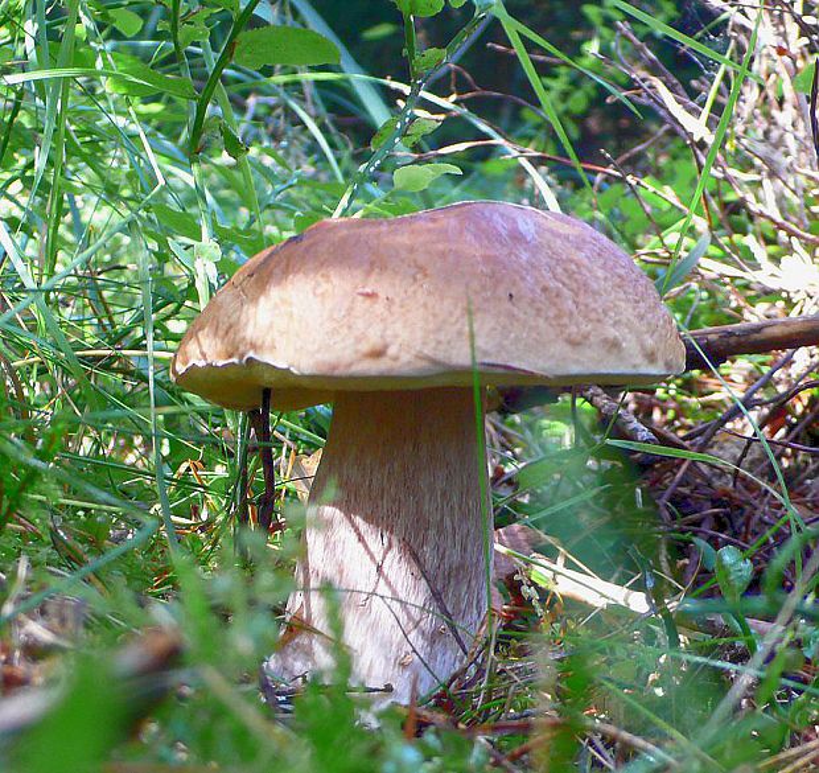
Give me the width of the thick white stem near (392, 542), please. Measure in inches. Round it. approximately 2 in
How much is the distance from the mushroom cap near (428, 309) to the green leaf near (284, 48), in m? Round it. approximately 0.12 m
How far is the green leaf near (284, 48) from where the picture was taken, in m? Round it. approximately 0.39 m
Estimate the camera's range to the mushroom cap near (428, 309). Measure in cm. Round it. approximately 32 cm
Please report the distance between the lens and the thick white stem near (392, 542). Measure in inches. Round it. approximately 15 in
